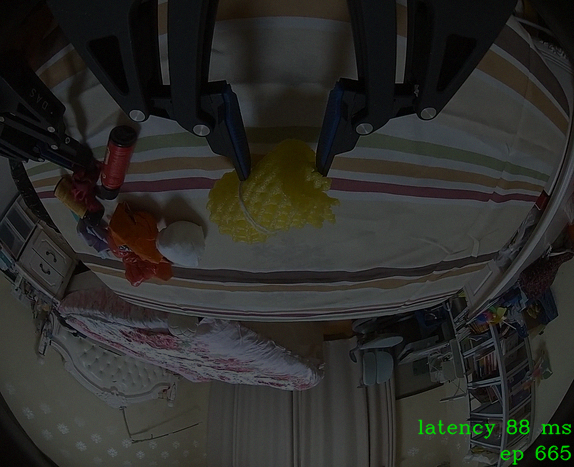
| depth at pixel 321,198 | 4.3 in |
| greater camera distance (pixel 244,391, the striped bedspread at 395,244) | pixel 244,391 |
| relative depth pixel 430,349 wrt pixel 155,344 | 25.9 in |
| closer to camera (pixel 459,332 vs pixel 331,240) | pixel 331,240 |
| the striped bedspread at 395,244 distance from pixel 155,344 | 35.9 in |
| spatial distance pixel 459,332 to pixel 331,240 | 70.3 in |
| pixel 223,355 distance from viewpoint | 27.1 in |
